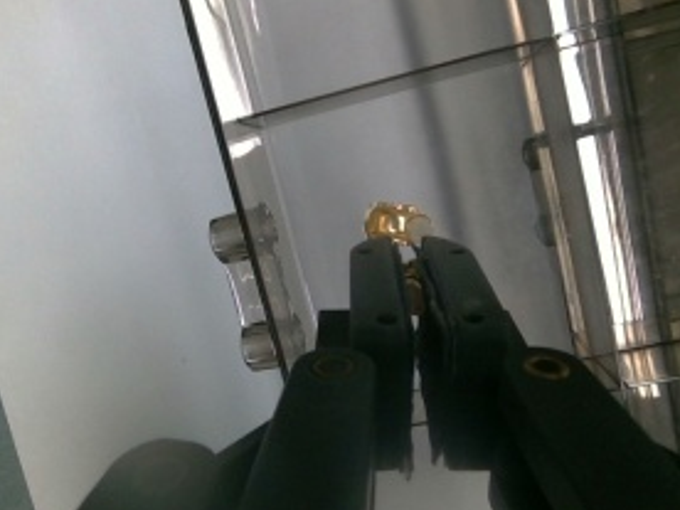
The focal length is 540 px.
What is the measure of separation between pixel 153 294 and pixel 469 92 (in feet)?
0.45

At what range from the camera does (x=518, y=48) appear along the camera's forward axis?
0.18 meters

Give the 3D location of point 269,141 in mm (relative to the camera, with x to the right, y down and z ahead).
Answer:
(-25, -41, 192)

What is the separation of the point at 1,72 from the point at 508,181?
0.616 feet

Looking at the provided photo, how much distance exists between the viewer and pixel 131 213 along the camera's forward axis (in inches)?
7.94

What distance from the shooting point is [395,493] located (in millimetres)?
210

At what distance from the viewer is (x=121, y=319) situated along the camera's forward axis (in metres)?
0.21

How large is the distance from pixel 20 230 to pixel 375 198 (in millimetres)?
135

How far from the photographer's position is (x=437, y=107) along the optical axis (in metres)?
0.18

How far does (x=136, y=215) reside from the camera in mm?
201

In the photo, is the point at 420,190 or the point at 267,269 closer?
the point at 267,269

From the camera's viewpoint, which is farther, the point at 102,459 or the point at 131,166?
the point at 102,459

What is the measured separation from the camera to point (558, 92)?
175 millimetres

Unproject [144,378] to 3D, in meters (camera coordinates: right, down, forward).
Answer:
(-0.076, 0.048, 0.212)

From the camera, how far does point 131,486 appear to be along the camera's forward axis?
0.06m

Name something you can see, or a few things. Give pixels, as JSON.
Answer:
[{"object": "clear drawer handle", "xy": [250, 291]}]

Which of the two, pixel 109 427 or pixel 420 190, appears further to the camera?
pixel 109 427

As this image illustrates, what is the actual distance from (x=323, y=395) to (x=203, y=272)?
0.14 meters
